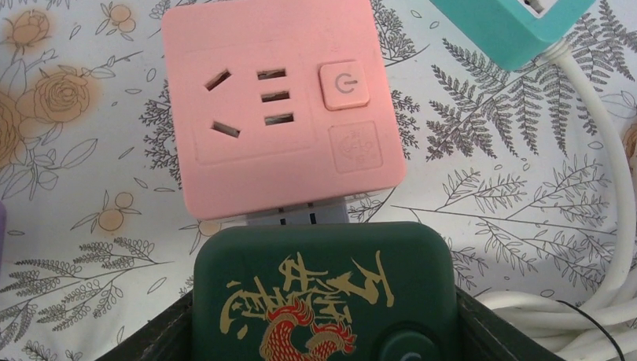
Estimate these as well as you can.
Prompt: Can you tell how far the point at (375, 283) is from the camera? Tell me briefly.
Response: 71 millimeters, roughly.

Prompt: What's the camera depth reading for the point at (342, 71)? Tell me briefly.
Response: 93 millimeters.

Prompt: Compute the depth of the point at (46, 195) in camera coordinates. Tell me briefly.
Response: Estimated at 163 millimeters.

Prompt: How much distance separates the camera from the point at (264, 108)? Tell me briefly.
Response: The point at (264, 108) sits about 90 millimeters away.

Prompt: What is the distance between the camera and the point at (414, 350)? Tell me briefly.
Response: I'd estimate 68 millimeters.

